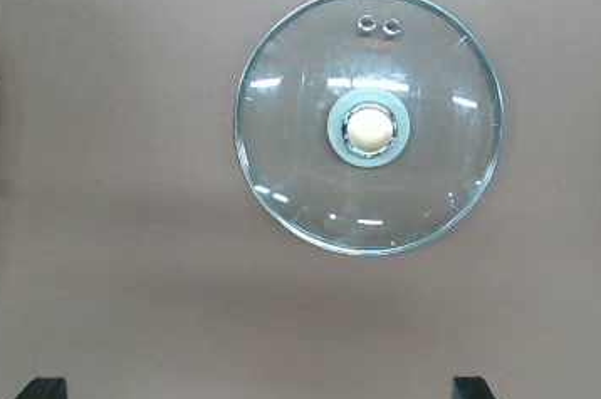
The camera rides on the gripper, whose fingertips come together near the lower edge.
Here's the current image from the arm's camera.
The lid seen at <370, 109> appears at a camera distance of 53 centimetres.
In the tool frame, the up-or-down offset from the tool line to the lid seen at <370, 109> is 6 centimetres up.
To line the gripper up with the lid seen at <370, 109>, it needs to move 6 centimetres right.
